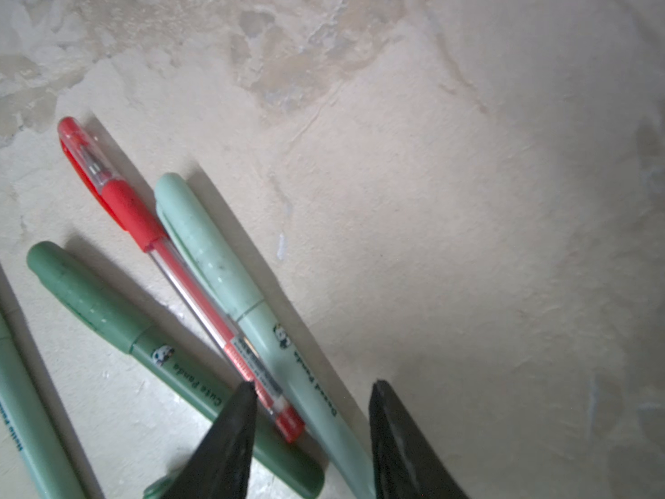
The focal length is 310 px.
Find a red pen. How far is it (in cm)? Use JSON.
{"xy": [109, 187], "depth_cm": 12.1}
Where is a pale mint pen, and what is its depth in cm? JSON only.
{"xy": [217, 268], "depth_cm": 10.9}
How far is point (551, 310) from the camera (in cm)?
10.3
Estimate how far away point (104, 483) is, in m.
0.12
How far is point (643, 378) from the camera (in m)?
0.10
